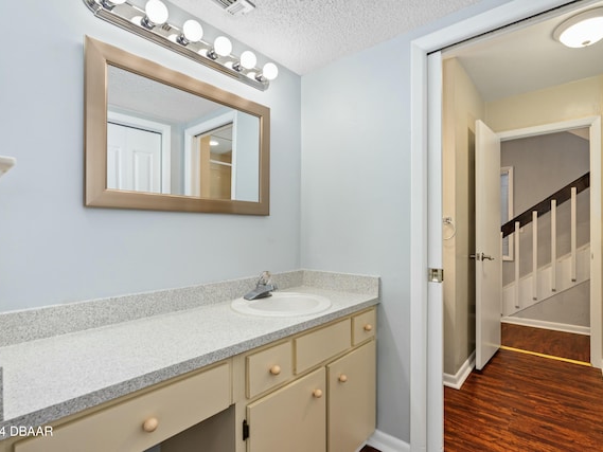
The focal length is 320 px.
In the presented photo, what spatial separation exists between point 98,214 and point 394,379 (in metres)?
1.56

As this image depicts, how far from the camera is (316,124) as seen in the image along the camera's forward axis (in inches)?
79.1

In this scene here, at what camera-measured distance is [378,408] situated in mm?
1715

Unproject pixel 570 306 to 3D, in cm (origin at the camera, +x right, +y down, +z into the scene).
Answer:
(303, 91, 360)

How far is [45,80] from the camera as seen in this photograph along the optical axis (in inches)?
43.5

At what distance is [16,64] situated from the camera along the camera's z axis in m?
1.05

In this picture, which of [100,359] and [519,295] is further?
[519,295]

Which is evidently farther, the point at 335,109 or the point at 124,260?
the point at 335,109

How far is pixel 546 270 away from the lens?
3800mm

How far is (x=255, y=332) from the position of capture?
112 cm

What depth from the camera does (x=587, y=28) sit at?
1808 mm

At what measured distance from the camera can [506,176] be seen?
4182 millimetres

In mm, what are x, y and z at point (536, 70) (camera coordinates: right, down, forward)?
(1806, -1196, 2457)

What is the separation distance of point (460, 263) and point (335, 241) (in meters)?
1.16

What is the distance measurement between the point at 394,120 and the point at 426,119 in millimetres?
156

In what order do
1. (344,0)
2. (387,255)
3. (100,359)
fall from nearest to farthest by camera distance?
(100,359) → (344,0) → (387,255)

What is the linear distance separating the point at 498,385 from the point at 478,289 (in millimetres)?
692

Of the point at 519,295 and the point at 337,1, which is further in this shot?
the point at 519,295

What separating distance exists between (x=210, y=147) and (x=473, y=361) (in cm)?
266

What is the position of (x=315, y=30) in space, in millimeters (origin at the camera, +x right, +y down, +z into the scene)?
(70, -982, 1621)

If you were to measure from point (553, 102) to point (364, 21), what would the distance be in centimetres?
222

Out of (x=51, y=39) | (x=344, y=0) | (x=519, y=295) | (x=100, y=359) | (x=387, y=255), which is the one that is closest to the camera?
(x=100, y=359)

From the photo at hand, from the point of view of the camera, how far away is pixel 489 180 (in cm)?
263
